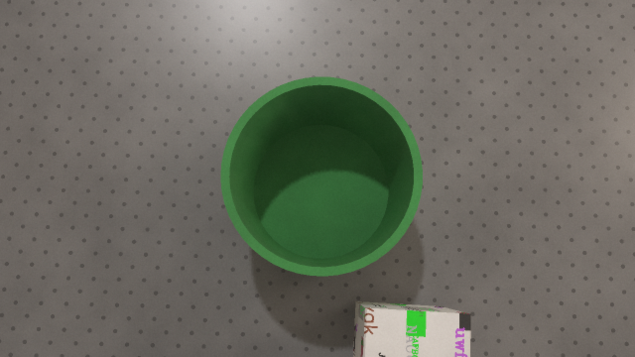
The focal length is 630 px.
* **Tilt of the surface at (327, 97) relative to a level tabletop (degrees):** 85°
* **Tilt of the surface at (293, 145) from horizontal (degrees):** 0°
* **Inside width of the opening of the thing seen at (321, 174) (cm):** 8.2 centimetres
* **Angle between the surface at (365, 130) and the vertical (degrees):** 6°
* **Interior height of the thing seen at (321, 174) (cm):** 5.6 centimetres
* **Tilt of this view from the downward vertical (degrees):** 9°
